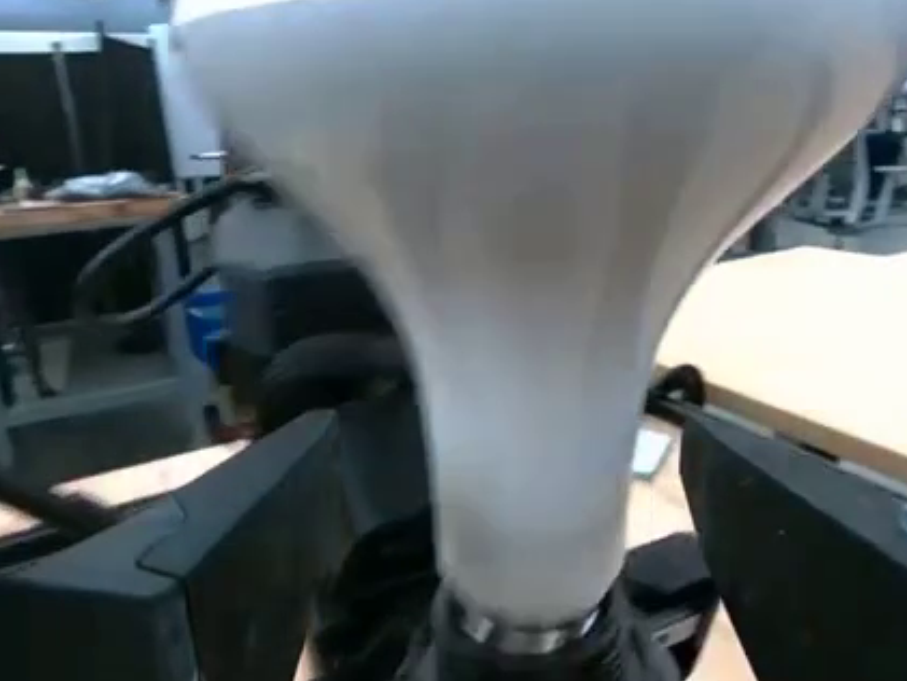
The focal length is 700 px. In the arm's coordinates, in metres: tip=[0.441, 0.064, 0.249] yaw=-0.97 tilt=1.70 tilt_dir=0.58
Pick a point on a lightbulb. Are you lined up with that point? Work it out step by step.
Lightbulb: pixel (533, 95)
Going straight down, the gripper lands at: (521, 492)
Gap right in the picture ≈ 0.005 m
Gap up in the picture ≈ -0.024 m (as if seen from straight overhead; perspective puts the point's pixel above the landing spot)
Picture right, in the arm's axes = (cos(yaw), sin(yaw)) = (cos(-0.97), sin(-0.97)) = (0.565, -0.825)
Picture up, in the arm's axes = (-sin(yaw), cos(yaw)) = (0.825, 0.565)
Move = gap right × picture right + gap up × picture up = 0.005 × (0.565, -0.825) + (-0.024) × (0.825, 0.565) = (-0.017, -0.018) m
Goal = tip + move = (0.441, 0.064) + (-0.017, -0.018) = (0.424, 0.046) m
Length of the move = √((-0.017)² + (-0.018)²) = 0.025 m
Lined up (within 0.02 m)? 0.025 ≥ 0.02, so no
